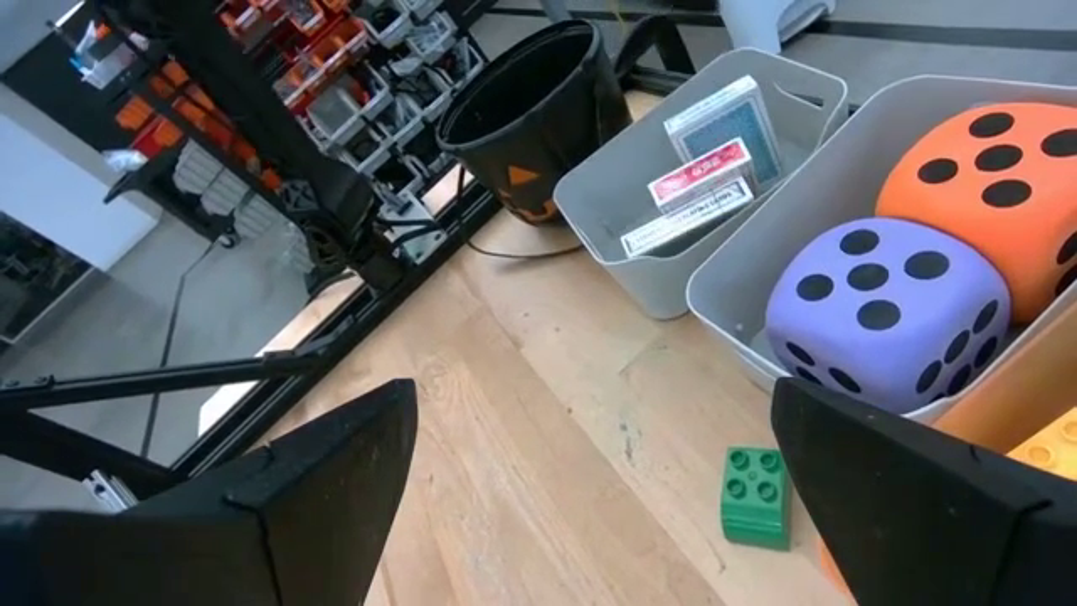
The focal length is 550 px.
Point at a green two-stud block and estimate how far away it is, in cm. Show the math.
Location: (758, 489)
Edges: (755, 448), (755, 544)
Apparent span = 544 - 448 = 96 px
Real span ≈ 4.9 cm
Distance from the camera = focal length · real span / apparent span = 550 · 4.9 / 96 = 28.1 cm
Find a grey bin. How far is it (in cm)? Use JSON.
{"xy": [603, 201], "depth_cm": 46.3}
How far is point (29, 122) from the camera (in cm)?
382.7
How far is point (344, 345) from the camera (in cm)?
63.9
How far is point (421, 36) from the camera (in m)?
2.07
